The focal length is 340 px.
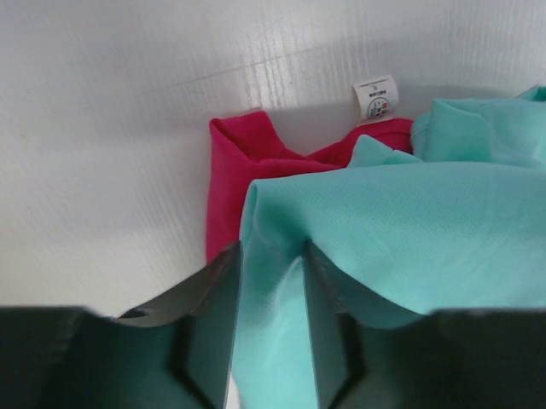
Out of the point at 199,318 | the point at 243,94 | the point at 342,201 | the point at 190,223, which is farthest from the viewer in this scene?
the point at 190,223

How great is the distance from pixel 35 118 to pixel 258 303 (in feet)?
0.507

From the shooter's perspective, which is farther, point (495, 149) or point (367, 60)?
point (367, 60)

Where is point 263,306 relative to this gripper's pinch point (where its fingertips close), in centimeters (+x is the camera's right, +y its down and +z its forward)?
(-0.4, 2.5, -0.2)

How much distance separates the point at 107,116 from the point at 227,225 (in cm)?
8.9

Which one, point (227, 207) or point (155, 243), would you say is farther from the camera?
point (155, 243)

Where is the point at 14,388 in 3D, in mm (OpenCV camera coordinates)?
(-26, 18, 34)

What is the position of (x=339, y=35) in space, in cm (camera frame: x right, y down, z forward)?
(3.6, -9.8, 18.6)

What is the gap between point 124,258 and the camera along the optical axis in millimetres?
227

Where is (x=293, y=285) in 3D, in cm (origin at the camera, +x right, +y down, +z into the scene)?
(0.8, 3.3, 14.7)

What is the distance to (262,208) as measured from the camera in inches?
5.46

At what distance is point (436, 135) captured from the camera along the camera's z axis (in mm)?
170

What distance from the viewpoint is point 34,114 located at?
0.579 feet

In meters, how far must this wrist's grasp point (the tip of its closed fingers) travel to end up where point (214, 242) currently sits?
0.071

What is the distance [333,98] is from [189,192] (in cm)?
10.6

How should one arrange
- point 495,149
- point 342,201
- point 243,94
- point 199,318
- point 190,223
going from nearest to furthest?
point 199,318
point 342,201
point 495,149
point 243,94
point 190,223

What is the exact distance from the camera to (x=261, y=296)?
0.480ft

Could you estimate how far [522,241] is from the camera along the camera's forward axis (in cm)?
14.9

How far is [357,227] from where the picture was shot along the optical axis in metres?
0.139

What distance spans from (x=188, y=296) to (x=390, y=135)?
0.166 meters

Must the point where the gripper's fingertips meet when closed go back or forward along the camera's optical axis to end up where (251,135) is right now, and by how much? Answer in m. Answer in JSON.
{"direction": "forward", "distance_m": 0.041}

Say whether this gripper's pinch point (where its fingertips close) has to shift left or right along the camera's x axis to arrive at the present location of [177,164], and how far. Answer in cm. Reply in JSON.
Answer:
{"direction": "left", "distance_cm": 5.8}

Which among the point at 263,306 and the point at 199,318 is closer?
the point at 199,318

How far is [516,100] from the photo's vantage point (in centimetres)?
18.0

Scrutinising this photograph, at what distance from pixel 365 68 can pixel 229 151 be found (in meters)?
0.096

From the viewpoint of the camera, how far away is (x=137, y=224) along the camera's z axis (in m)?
0.217

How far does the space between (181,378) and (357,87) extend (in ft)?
0.595
